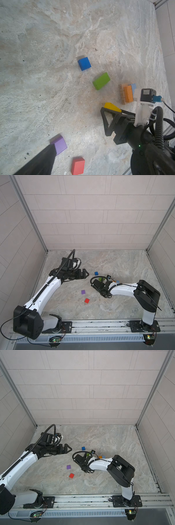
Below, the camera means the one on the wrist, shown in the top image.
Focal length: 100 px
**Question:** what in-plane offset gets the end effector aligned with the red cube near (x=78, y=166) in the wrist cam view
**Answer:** Left: 60 millimetres and down: 189 millimetres

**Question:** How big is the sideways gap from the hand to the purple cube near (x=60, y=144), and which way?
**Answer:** Left: 96 millimetres

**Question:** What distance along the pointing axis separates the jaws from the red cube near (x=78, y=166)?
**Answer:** ~90 millimetres

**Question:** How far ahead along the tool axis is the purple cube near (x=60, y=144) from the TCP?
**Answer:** ~100 millimetres

